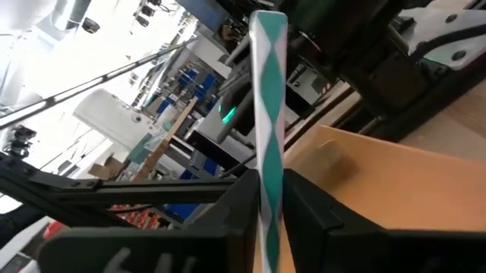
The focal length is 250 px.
fingertip-to-blue-patterned handle at (267,128) distance: 3 cm
